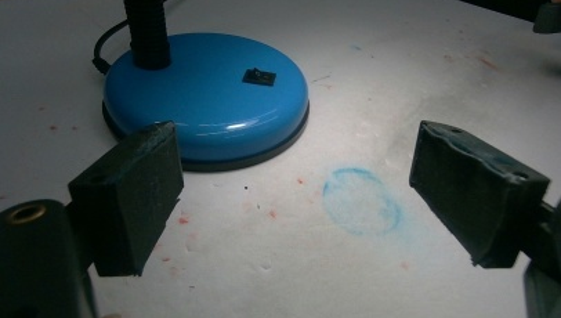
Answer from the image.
Guess how far the small black switch near (257, 75) is from the lens.
Answer: 0.208 m
Can you tell me whether pixel (492, 32) or pixel (318, 183) is closer to the camera?
Answer: pixel (318, 183)
Does pixel (451, 4) lie farther from the camera than pixel (336, 202)? Return a boolean.
Answer: true
